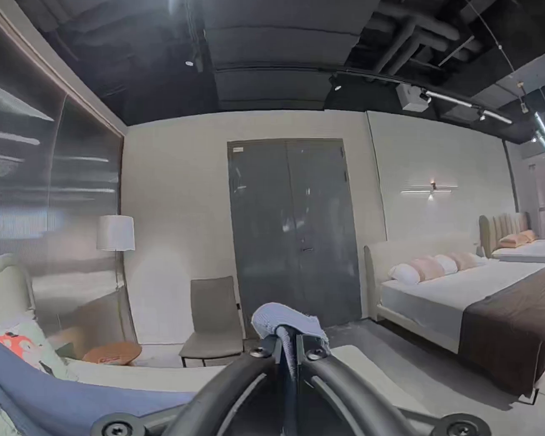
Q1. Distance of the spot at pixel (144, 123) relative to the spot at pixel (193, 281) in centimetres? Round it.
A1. Around 218 centimetres.

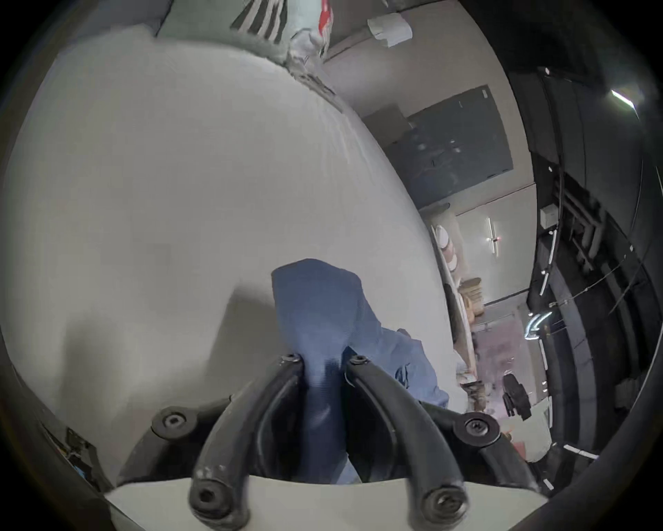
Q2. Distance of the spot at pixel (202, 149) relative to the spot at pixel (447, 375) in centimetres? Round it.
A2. Around 95 centimetres.

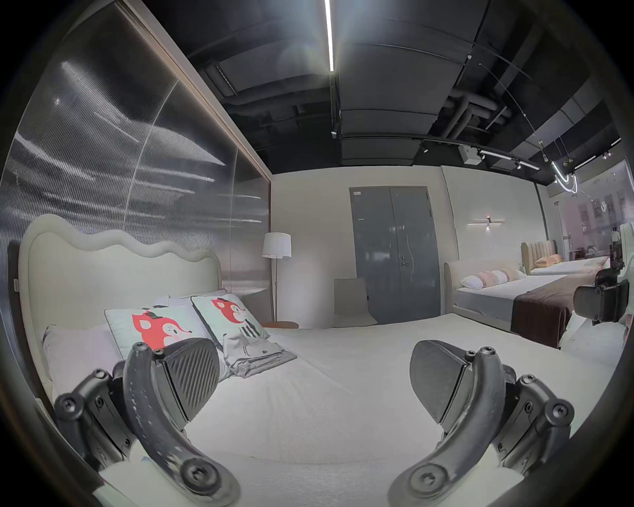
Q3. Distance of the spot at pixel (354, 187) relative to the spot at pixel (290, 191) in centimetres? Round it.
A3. Around 110 centimetres.

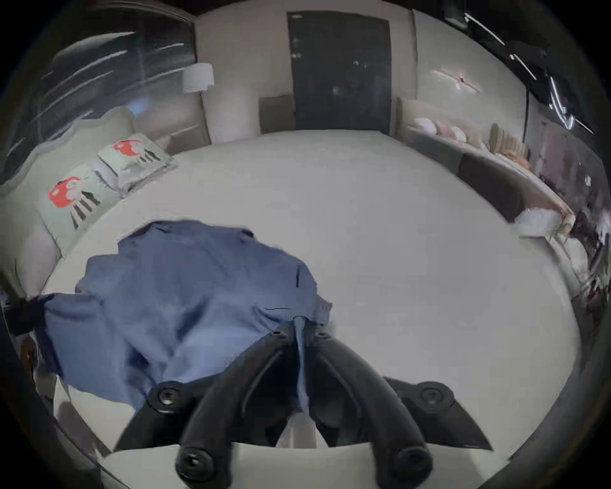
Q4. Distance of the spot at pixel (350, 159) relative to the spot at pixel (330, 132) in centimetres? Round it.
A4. Around 61 centimetres.

